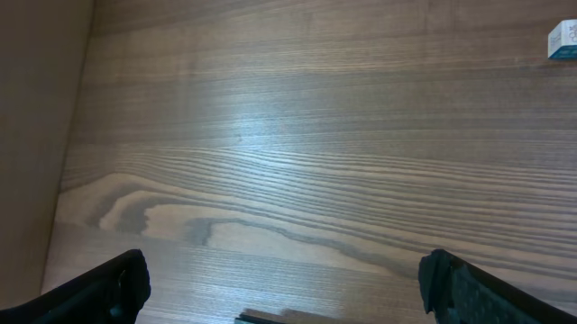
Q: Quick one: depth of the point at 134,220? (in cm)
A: About 49.1 centimetres
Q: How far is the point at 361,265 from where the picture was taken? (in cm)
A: About 37.4 centimetres
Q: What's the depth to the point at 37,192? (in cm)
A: About 52.1 centimetres
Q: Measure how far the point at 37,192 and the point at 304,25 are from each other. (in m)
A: About 0.550 metres
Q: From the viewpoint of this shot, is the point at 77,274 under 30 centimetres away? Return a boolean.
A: False
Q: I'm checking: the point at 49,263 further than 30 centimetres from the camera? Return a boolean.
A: True
